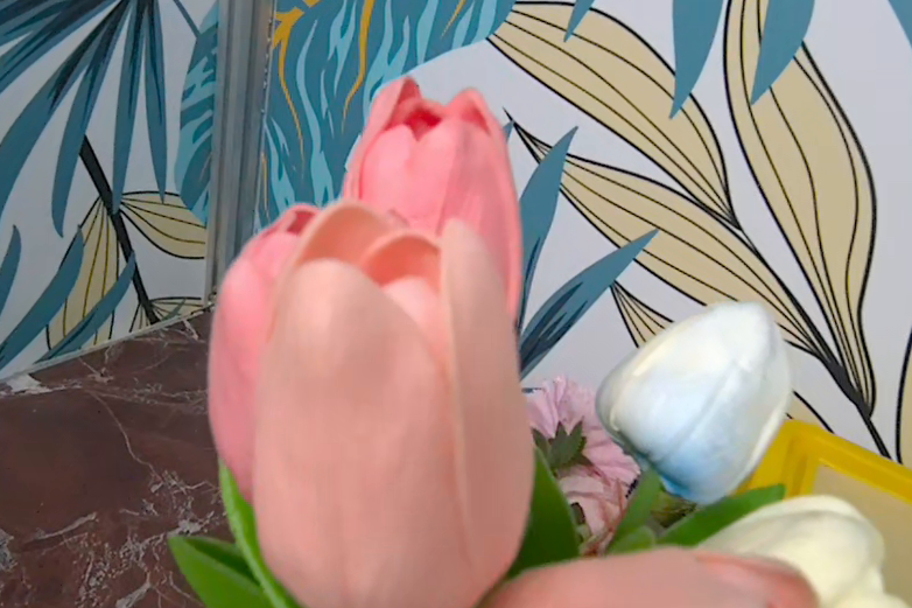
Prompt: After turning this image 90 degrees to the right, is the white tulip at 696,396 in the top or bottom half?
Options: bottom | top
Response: bottom

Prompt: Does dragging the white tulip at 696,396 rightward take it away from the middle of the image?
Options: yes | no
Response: yes

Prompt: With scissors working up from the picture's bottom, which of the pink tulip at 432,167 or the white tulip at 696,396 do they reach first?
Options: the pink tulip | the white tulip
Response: the white tulip

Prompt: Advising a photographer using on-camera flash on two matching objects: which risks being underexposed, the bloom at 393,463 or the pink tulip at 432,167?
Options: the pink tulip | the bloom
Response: the pink tulip

